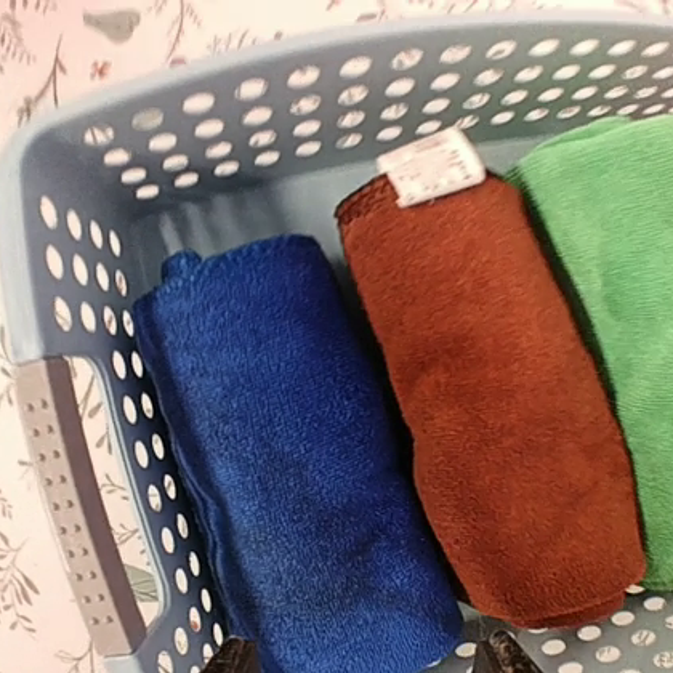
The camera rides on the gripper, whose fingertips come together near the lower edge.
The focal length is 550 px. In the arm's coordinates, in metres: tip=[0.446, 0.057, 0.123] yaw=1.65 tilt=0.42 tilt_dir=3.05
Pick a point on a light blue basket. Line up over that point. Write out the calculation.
Light blue basket: pixel (220, 153)
Spot straight below the gripper: (350, 555)
Offset right in the picture ≈ -0.038 m
Offset up in the picture ≈ 0.126 m
Picture right, in the arm's axes = (cos(yaw), sin(yaw)) = (cos(1.65), sin(1.65)) = (-0.079, 0.997)
Picture up, in the arm's axes = (-sin(yaw), cos(yaw)) = (-0.997, -0.079)
Move = offset right × picture right + offset up × picture up = -0.038 × (-0.079, 0.997) + 0.126 × (-0.997, -0.079) = (-0.123, -0.048) m
Target = tip + move = (0.446, 0.057) + (-0.123, -0.048) = (0.323, 0.009) m
Length of the move = √((-0.123)² + (-0.048)²) = 0.132 m
Lined up before moving (within 0.02 m)? 0.132 ≥ 0.02, so no
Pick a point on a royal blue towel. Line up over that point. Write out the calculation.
Royal blue towel: pixel (322, 556)
Spot straight below the gripper: (350, 555)
Offset right in the picture ≈ -0.008 m
Offset up in the picture ≈ 0.001 m
Picture right, in the arm's axes = (cos(yaw), sin(yaw)) = (cos(1.65), sin(1.65)) = (-0.079, 0.997)
Picture up, in the arm's axes = (-sin(yaw), cos(yaw)) = (-0.997, -0.079)
Move = offset right × picture right + offset up × picture up = -0.008 × (-0.079, 0.997) + 0.001 × (-0.997, -0.079) = (0.000, -0.008) m
Target = tip + move = (0.446, 0.057) + (0.000, -0.008) = (0.446, 0.049) m
Length of the move = √(0.000² + (-0.008)²) = 0.008 m
Lined up before moving (within 0.02 m)? 0.008 < 0.02, so yes
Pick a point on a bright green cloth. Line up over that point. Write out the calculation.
Bright green cloth: pixel (654, 209)
Spot straight below the gripper: (350, 555)
Offset right in the picture ≈ 0.086 m
Offset up in the picture ≈ 0.098 m
Picture right, in the arm's axes = (cos(yaw), sin(yaw)) = (cos(1.65), sin(1.65)) = (-0.079, 0.997)
Picture up, in the arm's axes = (-sin(yaw), cos(yaw)) = (-0.997, -0.079)
Move = offset right × picture right + offset up × picture up = 0.086 × (-0.079, 0.997) + 0.098 × (-0.997, -0.079) = (-0.104, 0.078) m
Target = tip + move = (0.446, 0.057) + (-0.104, 0.078) = (0.342, 0.135) m
Length of the move = √((-0.104)² + 0.078²) = 0.130 m
Lined up before moving (within 0.02 m)? 0.130 ≥ 0.02, so no
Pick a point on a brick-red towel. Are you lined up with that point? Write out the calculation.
Brick-red towel: pixel (523, 465)
Spot straight below the gripper: (350, 555)
Offset right in the picture ≈ 0.049 m
Offset up in the picture ≈ 0.026 m
Picture right, in the arm's axes = (cos(yaw), sin(yaw)) = (cos(1.65), sin(1.65)) = (-0.079, 0.997)
Picture up, in the arm's axes = (-sin(yaw), cos(yaw)) = (-0.997, -0.079)
Move = offset right × picture right + offset up × picture up = 0.049 × (-0.079, 0.997) + 0.026 × (-0.997, -0.079) = (-0.030, 0.047) m
Target = tip + move = (0.446, 0.057) + (-0.030, 0.047) = (0.416, 0.104) m
Length of the move = √((-0.030)² + 0.047²) = 0.056 m
Lined up (within 0.02 m)? 0.056 ≥ 0.02, so no
